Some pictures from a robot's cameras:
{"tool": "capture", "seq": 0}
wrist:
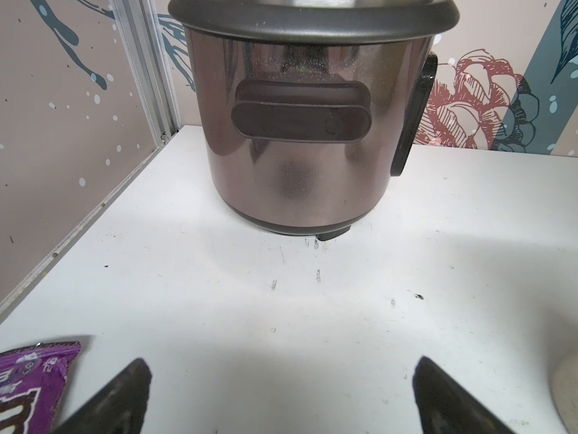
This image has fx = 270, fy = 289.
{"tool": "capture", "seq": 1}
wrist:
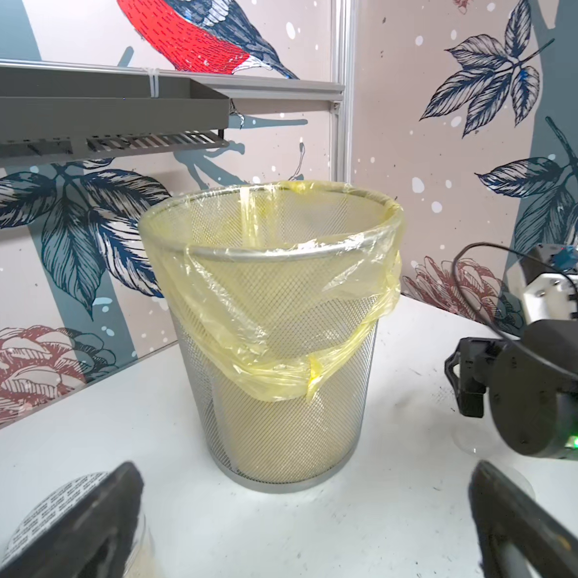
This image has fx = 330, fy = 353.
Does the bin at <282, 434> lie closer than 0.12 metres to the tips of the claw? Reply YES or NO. NO
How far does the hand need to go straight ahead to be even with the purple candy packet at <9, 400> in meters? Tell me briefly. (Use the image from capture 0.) Roughly 0.03 metres ahead of the tips.
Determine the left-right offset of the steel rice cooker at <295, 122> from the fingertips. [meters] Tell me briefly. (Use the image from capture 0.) 0.01 metres to the right, more or less.
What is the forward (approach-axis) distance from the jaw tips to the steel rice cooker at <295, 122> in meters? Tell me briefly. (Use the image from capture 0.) 0.09 metres or so.
